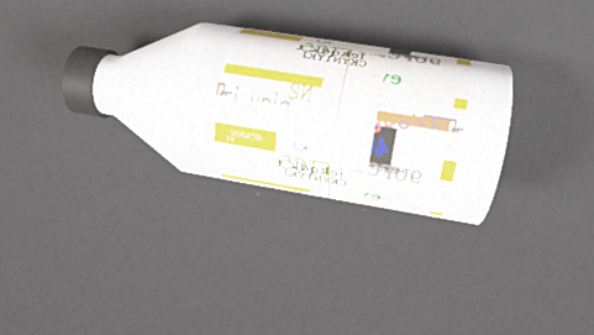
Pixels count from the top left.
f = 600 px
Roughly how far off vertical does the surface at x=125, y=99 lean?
approximately 57 deg

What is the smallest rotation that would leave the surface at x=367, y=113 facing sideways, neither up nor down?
approximately 49 deg

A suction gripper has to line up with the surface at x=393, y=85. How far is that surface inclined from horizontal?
approximately 62 deg

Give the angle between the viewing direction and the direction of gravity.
approximately 38 deg

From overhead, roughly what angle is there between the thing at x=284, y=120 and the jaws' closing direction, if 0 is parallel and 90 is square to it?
approximately 2 deg

